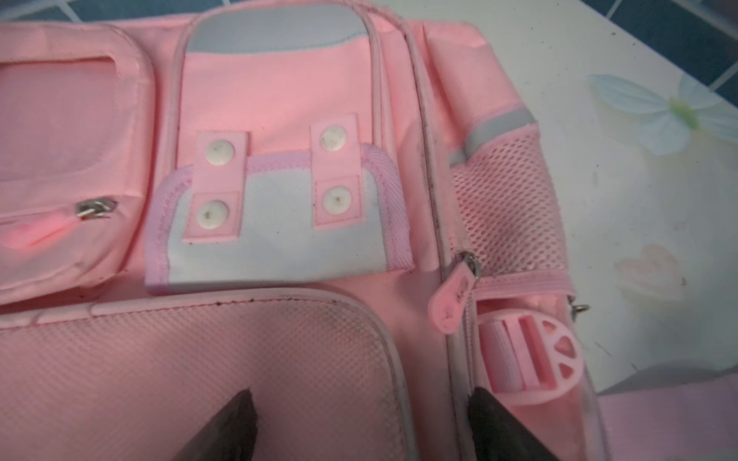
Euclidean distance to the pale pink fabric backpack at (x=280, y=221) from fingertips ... 2.8 inches
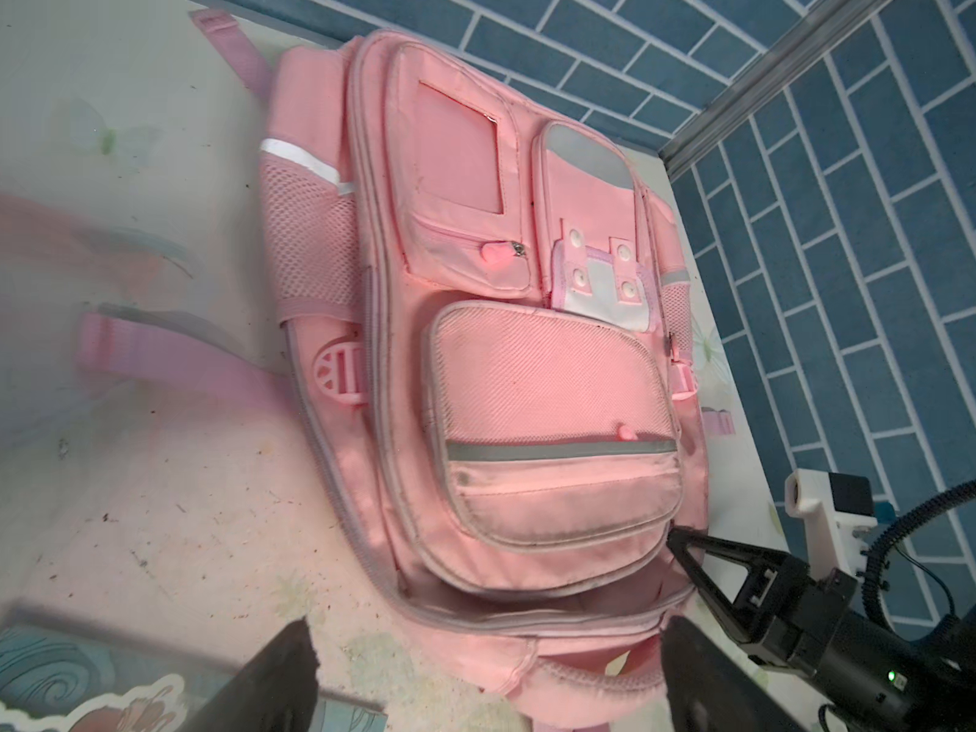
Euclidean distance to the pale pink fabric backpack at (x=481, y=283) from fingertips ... 7.6 inches
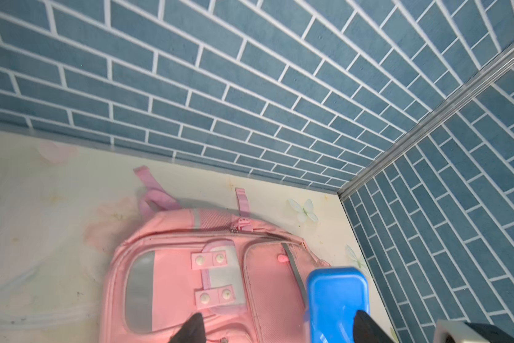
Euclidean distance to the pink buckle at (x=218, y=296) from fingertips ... 10.4 inches
